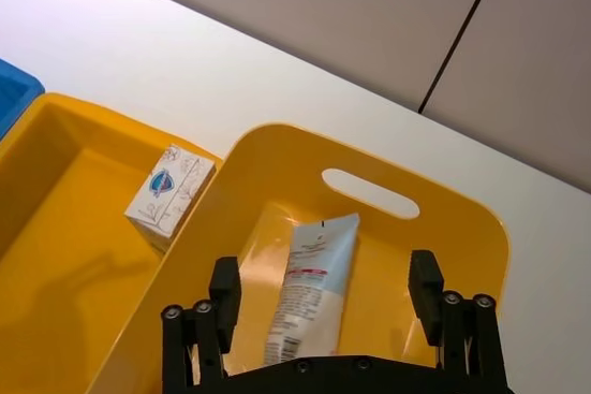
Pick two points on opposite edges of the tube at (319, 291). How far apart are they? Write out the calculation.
Real span ≈ 5.2 cm
Edges: (282, 284), (344, 296)
Span in the image = sqrt((344 - 282)^2 + (296 - 284)^2) = 63 px
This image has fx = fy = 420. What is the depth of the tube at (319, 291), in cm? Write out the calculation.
Distance = focal length * real span / span in the image = 420 * 5.2 / 63 = 34.7 cm
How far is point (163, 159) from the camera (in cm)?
29.1
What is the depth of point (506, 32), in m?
0.32
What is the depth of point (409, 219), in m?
0.33
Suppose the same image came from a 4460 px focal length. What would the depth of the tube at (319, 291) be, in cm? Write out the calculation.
Distance = focal length * real span / span in the image = 4460 * 5.2 / 63 = 368.1 cm
